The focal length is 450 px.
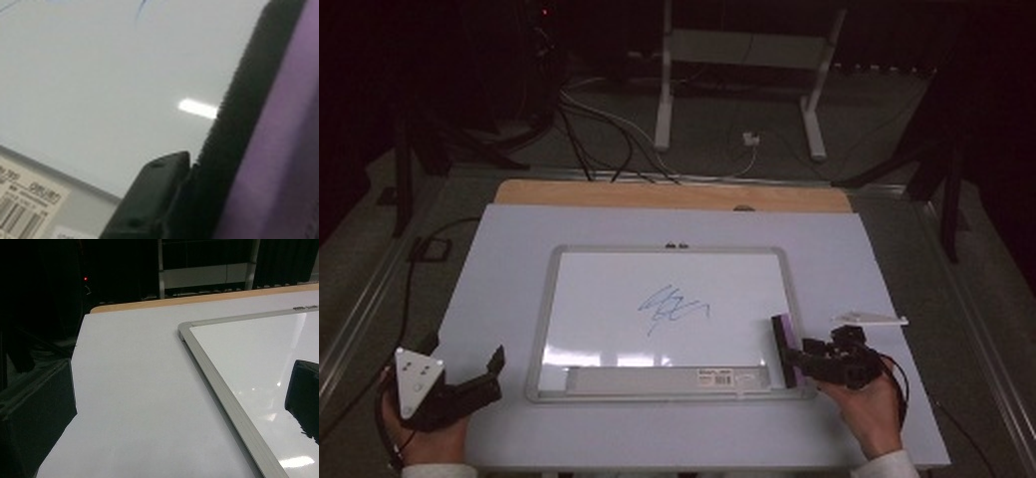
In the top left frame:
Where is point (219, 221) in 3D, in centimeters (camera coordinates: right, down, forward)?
(1.2, 2.0, 8.3)

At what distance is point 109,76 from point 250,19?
72 millimetres

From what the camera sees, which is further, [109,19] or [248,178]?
[109,19]

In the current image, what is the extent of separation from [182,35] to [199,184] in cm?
13.5

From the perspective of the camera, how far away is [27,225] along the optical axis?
0.184 metres

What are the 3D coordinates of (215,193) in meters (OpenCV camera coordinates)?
(0.011, 0.015, 0.087)

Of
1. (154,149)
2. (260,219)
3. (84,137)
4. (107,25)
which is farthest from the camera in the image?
(107,25)

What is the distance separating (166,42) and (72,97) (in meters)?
0.052

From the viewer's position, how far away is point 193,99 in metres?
0.193

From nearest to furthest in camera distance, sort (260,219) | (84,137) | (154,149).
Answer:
(260,219)
(154,149)
(84,137)

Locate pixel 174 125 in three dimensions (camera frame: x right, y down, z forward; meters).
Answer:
(0.007, 0.003, 0.191)

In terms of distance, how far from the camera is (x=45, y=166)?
20.8 cm

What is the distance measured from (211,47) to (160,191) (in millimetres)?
132

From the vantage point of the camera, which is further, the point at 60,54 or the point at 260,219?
the point at 60,54

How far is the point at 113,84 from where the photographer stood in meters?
0.218

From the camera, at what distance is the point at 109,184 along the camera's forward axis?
0.626ft

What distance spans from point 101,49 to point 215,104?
0.246 ft

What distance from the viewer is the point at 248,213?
8.1cm

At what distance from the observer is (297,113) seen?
0.282ft

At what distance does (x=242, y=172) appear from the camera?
0.281 feet

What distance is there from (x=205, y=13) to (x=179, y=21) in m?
0.014

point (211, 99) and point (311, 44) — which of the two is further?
point (211, 99)

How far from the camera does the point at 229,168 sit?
0.088 meters
